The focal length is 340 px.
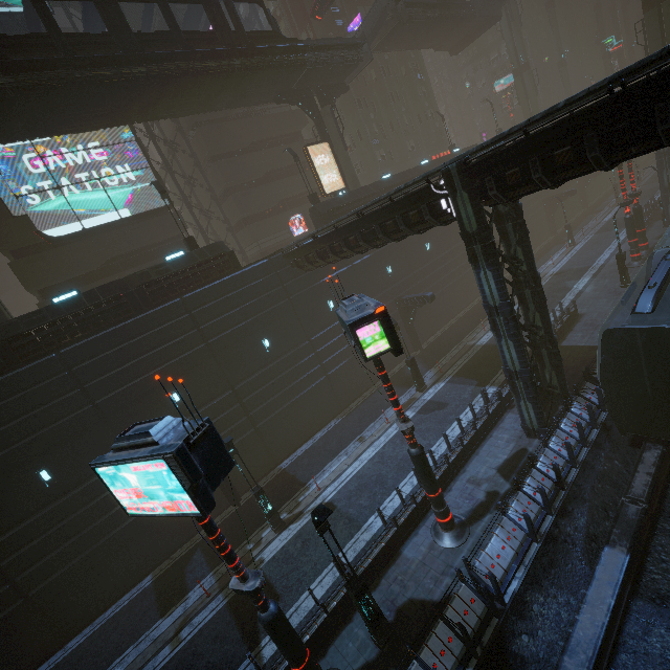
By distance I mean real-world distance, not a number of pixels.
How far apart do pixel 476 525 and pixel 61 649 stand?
1933 centimetres

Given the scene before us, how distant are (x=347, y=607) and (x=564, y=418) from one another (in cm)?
1137

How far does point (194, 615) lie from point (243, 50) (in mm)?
30270

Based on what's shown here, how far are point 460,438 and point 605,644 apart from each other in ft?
24.0

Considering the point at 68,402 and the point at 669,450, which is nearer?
the point at 669,450

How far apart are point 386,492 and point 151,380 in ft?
43.0

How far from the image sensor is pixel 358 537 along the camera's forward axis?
14047 millimetres

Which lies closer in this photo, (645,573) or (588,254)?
(645,573)

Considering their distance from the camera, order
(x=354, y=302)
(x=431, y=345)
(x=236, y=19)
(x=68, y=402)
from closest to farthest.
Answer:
(x=354, y=302) < (x=68, y=402) < (x=236, y=19) < (x=431, y=345)

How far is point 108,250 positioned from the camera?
1001 inches

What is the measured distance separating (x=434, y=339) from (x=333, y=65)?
2339cm

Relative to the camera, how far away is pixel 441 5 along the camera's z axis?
32.6 meters

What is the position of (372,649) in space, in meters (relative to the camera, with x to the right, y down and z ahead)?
(1.13, 9.57, 10.20)

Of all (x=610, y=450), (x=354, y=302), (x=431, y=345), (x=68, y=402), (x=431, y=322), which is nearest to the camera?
(x=354, y=302)

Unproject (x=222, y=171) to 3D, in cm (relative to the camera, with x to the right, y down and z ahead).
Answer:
(-1022, -1488, 3042)

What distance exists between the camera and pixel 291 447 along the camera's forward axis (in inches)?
875

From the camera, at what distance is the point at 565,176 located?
951 cm

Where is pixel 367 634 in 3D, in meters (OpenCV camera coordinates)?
(1.04, 9.49, 10.60)

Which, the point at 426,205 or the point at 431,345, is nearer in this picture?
the point at 426,205

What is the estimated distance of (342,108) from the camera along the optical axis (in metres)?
39.3

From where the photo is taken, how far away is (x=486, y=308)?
529 inches

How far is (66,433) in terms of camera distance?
1547 cm

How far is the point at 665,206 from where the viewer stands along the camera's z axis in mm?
29859
